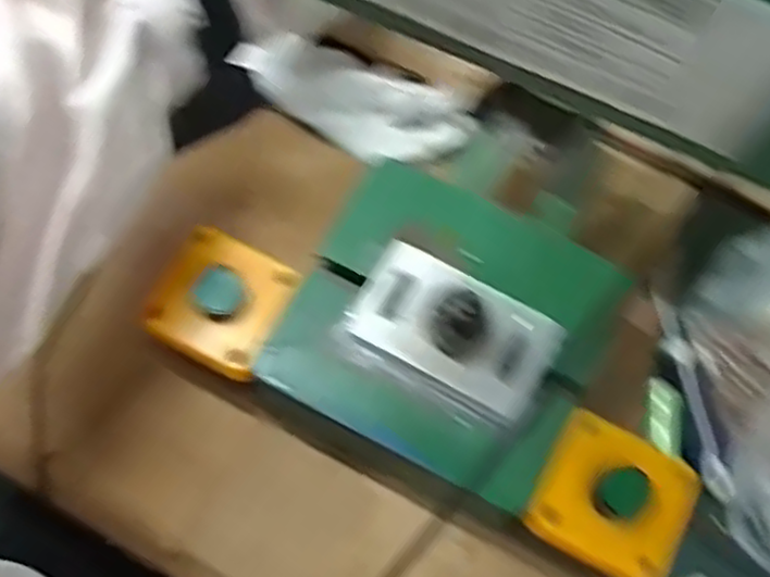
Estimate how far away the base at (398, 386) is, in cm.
42.9
